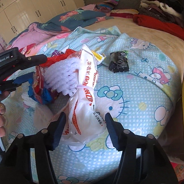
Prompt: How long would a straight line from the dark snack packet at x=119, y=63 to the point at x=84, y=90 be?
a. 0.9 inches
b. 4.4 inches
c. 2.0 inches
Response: b

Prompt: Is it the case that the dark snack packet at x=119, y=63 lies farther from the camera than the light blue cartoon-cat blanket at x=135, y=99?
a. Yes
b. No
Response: a

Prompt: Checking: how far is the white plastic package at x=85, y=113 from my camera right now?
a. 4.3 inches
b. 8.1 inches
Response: a

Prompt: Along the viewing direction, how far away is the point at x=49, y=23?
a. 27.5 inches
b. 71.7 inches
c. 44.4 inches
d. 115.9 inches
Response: a

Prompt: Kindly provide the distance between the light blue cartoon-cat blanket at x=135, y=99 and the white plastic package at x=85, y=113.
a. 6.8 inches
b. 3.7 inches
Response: b

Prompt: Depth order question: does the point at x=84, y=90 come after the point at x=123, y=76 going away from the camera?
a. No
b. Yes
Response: a

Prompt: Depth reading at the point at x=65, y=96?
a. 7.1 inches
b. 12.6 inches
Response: a

